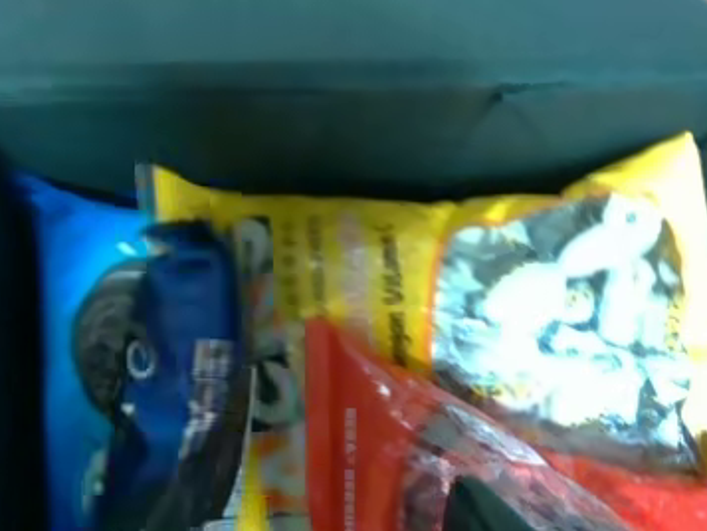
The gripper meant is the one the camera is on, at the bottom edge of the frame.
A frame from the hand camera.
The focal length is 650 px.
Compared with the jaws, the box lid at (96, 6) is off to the left.
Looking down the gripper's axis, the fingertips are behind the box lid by 87 mm.
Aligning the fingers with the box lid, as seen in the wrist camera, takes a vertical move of 64 mm up.
